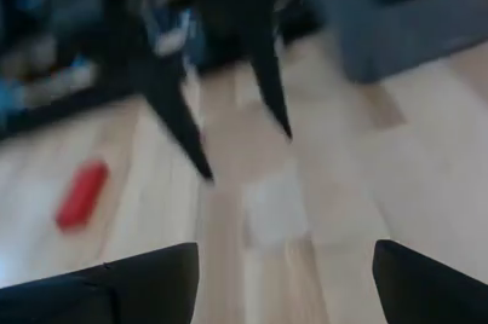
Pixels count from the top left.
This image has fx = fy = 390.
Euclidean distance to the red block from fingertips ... 281 millimeters
